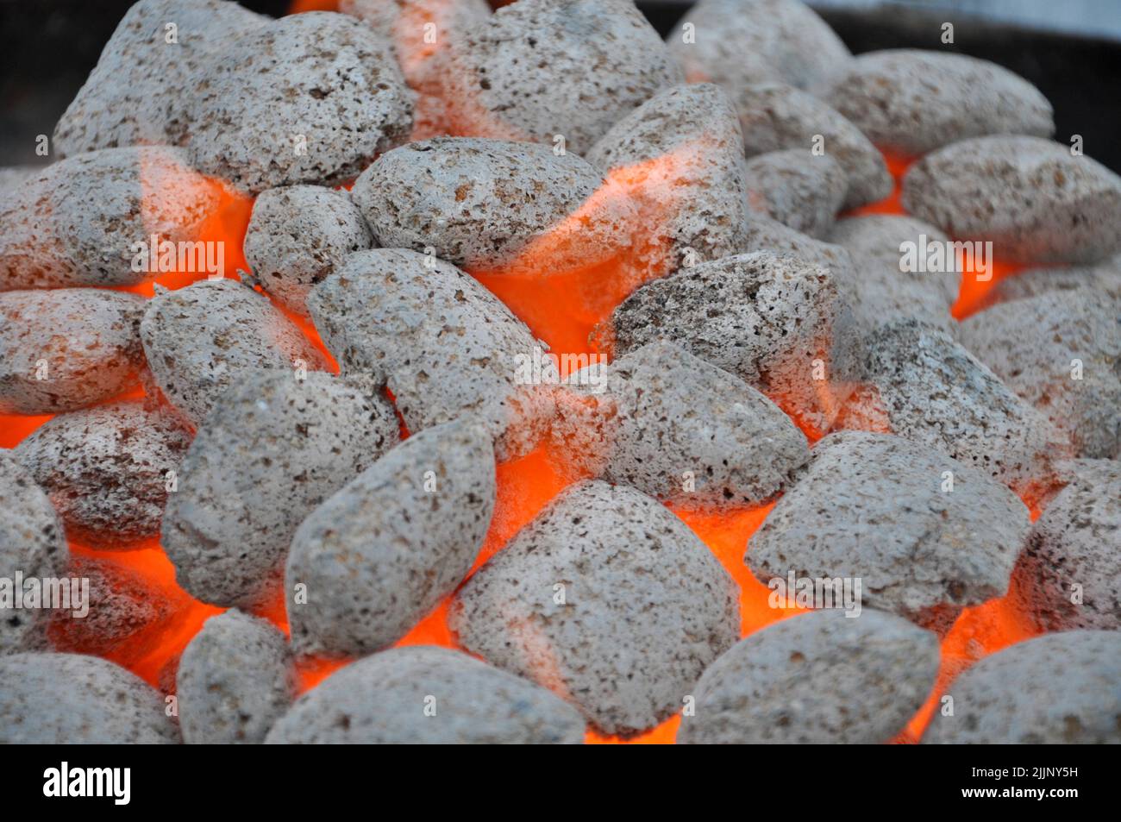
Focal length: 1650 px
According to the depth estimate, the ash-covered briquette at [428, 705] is 30 cm from the camera.
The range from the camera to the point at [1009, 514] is 36 cm.
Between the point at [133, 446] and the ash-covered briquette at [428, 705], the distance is 11 cm.
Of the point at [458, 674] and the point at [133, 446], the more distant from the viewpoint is the point at [133, 446].
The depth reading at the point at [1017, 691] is 31 cm.
